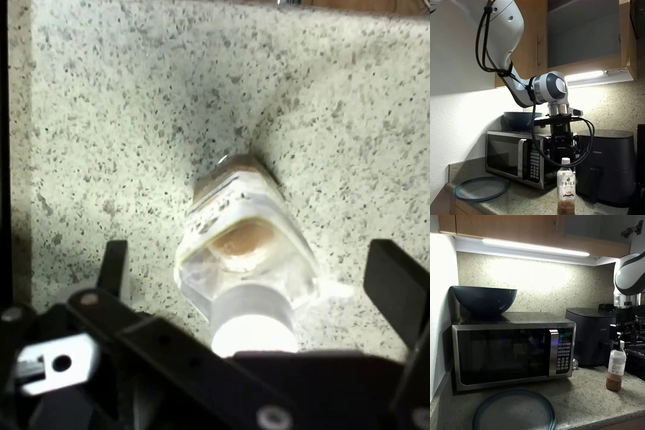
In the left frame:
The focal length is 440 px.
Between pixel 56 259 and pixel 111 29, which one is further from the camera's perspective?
pixel 56 259

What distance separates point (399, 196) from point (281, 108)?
11.6 centimetres

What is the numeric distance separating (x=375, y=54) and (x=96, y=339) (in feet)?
0.994

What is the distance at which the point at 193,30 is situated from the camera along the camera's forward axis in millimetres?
322

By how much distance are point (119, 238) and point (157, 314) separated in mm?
80

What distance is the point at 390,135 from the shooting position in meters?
0.344

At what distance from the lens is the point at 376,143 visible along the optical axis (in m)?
0.346

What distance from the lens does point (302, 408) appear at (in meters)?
0.077

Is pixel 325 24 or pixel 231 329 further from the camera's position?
pixel 325 24

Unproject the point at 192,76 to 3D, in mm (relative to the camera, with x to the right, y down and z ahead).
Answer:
(-17, -105, 332)

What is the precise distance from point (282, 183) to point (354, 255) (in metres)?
0.086

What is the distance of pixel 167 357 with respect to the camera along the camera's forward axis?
0.087 meters

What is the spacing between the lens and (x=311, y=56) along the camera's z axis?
1.074 feet

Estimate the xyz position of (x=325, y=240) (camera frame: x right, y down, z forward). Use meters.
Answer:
(0.090, 0.021, 0.371)

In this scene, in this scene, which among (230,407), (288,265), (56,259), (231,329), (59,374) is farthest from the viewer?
(56,259)

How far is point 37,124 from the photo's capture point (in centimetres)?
34.4

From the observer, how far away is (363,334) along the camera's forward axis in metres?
0.397

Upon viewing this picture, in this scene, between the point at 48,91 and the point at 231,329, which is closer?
the point at 231,329

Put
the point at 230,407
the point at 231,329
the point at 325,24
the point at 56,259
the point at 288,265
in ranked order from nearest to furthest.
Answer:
1. the point at 230,407
2. the point at 231,329
3. the point at 288,265
4. the point at 325,24
5. the point at 56,259

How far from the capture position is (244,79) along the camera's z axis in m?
0.333

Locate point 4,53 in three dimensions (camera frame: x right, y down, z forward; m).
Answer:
(-0.161, -0.124, 0.321)

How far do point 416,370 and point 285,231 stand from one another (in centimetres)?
11.4

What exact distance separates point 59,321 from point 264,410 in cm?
6.2
